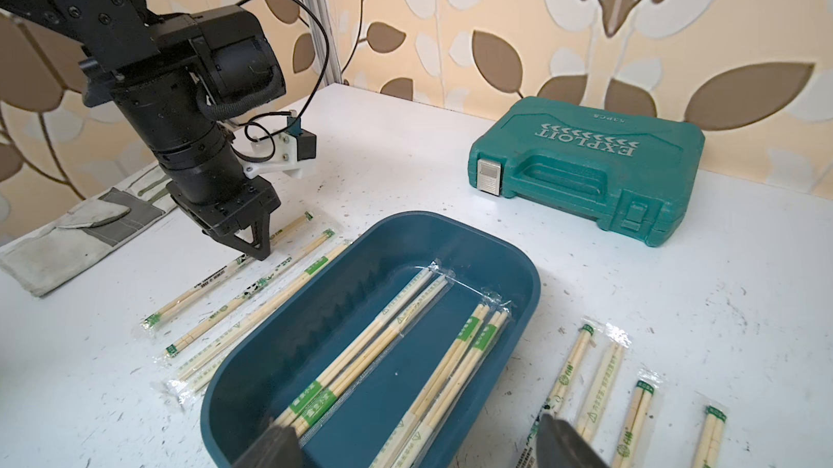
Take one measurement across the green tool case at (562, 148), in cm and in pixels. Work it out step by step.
Actual span ≈ 23.9 cm
Edges: (492, 126), (691, 191)
Apparent span = √((691 − 492)² + (191 − 126)²) = 209 px
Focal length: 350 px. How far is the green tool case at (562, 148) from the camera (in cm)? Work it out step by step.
Depth = focal length × actual span ÷ apparent span = 350 × 23.9 ÷ 209 = 40.0 cm
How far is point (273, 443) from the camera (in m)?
0.087
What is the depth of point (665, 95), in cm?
47.4
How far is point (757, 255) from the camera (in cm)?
35.4
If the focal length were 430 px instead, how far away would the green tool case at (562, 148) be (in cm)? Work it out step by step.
Depth = focal length × actual span ÷ apparent span = 430 × 23.9 ÷ 209 = 49.2 cm
